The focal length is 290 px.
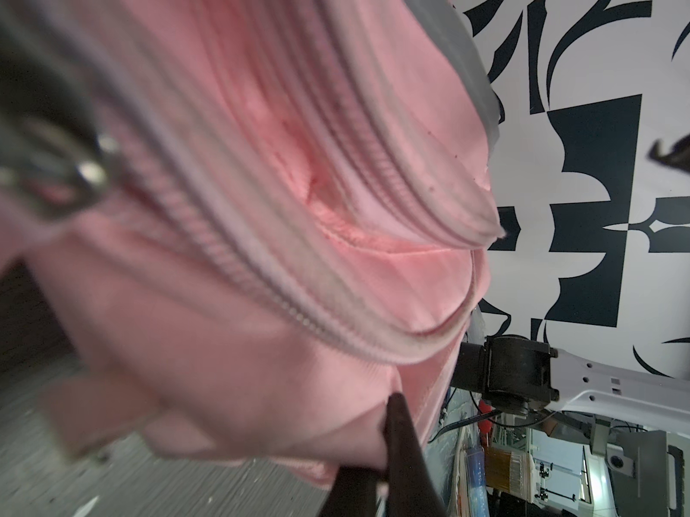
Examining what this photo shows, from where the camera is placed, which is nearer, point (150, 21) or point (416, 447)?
point (150, 21)

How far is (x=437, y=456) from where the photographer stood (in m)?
0.44

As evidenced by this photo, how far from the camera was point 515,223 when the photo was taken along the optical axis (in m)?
0.58

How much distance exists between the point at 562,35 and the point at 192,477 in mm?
684

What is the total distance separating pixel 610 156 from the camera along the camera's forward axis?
1.499 ft

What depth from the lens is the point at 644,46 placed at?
15.25 inches

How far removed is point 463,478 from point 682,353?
49.0 centimetres

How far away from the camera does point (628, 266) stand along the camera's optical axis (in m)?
0.50

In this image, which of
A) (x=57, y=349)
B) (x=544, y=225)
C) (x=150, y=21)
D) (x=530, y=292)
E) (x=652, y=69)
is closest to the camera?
(x=150, y=21)

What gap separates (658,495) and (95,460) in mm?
883

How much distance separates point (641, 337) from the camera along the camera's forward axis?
21.11 inches

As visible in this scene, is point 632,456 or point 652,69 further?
point 632,456

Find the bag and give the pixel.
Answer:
[268, 224]

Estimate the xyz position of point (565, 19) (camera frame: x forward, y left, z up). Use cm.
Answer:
(42.6, -36.3, 36.9)

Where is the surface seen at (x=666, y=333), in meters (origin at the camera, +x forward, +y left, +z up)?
(0.510, -0.637, -0.141)

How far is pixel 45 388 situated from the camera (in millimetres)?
106

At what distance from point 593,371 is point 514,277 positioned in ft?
1.15

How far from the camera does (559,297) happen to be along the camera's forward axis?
59.4cm
